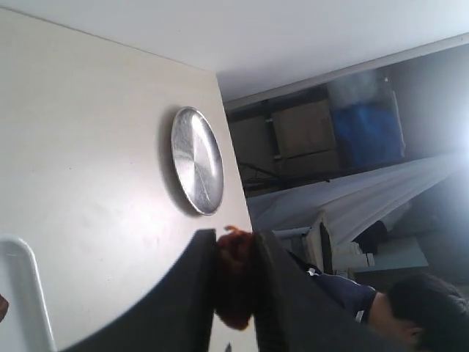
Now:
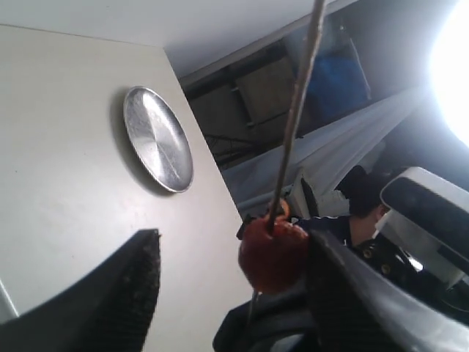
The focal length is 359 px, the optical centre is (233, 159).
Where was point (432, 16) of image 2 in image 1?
out of view
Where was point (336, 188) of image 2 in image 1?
[354, 240]
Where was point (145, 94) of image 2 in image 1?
[193, 116]
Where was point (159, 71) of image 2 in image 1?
[208, 95]
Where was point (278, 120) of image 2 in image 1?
[306, 159]
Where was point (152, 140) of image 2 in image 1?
[191, 160]
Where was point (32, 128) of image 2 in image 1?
[91, 131]
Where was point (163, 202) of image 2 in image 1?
[189, 221]
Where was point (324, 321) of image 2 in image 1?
on the gripper
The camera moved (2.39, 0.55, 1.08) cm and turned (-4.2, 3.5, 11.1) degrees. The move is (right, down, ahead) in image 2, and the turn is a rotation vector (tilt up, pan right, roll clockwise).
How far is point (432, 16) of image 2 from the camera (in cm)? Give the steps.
Same point in image 1: out of view, so can't triangulate
Depth ≈ 320.0 cm
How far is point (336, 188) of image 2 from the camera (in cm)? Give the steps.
Same point in image 1: (354, 240)
Lens distortion: small
With the camera's turn undone = (354, 240) rotated by (4.2, -3.5, -11.1) degrees = (339, 190)
Disparity in x = 339 - 336 = 3 px, too small to triangulate
Depth ≈ 221.3 cm
